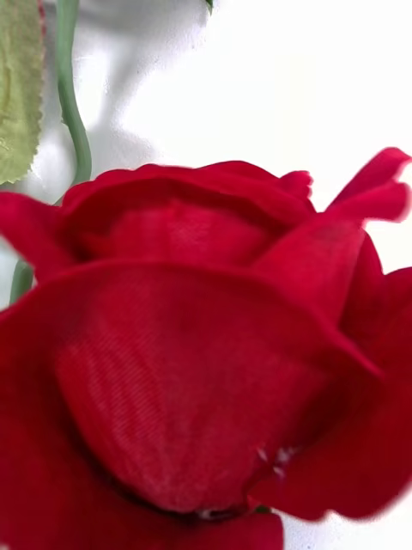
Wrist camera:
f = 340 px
Question: How far back from the lens is point (128, 56) (cm)? Just the number.
Answer: 10.3

Question: Checking: how far is point (293, 115) from my camera right now (cm)? Just the number.
Answer: 9.5

Question: Distance of point (55, 51) from the lens (cm)? Just the number.
Answer: 10.6

